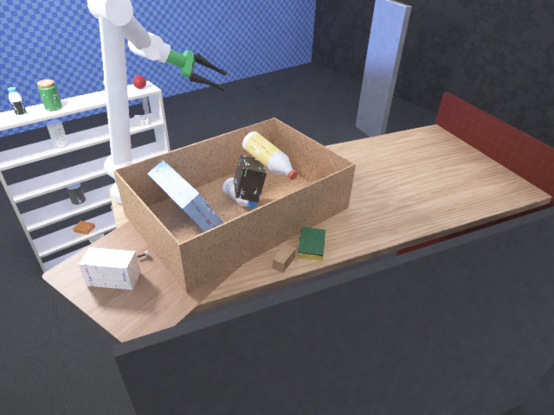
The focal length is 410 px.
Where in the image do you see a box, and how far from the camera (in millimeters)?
[248, 179], 1195 millimeters

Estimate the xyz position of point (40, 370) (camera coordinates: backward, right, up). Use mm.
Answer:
(-1867, -1087, -749)

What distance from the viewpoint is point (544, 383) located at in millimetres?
1886

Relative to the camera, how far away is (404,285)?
77.0 cm

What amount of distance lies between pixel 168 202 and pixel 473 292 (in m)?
0.930

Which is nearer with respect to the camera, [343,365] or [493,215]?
[343,365]

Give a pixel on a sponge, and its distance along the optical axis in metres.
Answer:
(312, 244), 1.166 metres

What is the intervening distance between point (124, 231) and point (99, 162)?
1.172 m

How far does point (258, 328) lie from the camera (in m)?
0.660

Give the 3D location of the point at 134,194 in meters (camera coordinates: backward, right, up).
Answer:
(-1.092, -0.382, 0.034)

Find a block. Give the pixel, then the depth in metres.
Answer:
[284, 258], 1.103 metres

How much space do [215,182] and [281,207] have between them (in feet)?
1.330

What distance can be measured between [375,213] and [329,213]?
0.521ft

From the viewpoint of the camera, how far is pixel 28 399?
1.759 m

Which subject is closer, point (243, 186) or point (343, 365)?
point (343, 365)

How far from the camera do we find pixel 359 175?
1.506m

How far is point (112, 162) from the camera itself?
4.195ft

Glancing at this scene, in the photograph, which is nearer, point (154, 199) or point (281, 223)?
point (281, 223)

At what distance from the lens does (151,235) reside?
1.115 metres

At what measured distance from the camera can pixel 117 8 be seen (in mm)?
1036
